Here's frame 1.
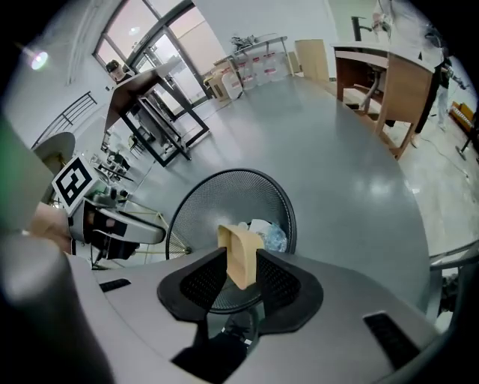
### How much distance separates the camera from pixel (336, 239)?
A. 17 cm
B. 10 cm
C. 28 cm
C. 28 cm

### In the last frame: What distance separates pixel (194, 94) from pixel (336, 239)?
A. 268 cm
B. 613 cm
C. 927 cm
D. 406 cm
D. 406 cm

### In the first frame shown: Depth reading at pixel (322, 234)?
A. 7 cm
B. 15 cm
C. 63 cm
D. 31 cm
D. 31 cm

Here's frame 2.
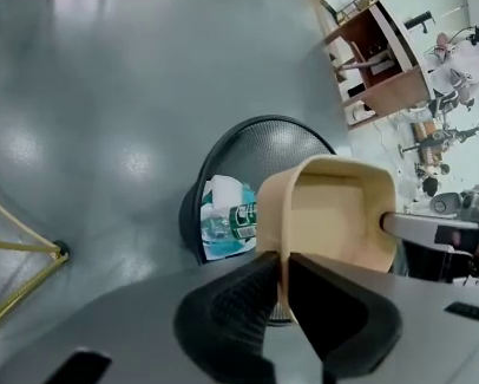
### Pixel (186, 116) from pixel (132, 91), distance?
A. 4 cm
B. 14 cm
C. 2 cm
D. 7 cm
B. 14 cm

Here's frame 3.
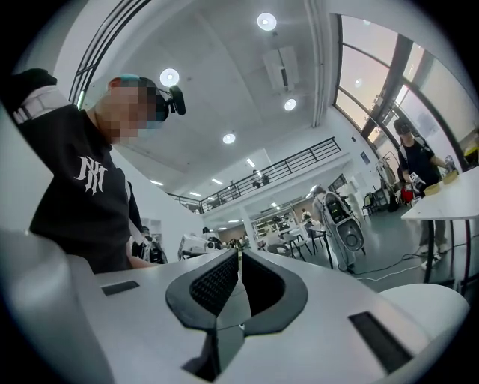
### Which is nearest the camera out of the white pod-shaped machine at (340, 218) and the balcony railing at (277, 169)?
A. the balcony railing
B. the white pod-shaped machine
B. the white pod-shaped machine

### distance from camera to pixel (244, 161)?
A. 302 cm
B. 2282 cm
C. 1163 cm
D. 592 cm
D. 592 cm

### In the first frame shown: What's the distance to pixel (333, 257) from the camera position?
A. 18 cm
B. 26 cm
B. 26 cm

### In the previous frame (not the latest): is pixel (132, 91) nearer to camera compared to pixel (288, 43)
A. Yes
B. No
A. Yes

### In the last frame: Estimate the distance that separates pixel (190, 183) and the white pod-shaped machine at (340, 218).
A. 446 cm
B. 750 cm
B. 750 cm

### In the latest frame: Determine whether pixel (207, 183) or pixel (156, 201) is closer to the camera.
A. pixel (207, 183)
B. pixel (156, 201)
B. pixel (156, 201)

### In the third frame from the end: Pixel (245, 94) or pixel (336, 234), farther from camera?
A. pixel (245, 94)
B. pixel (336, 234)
A. pixel (245, 94)

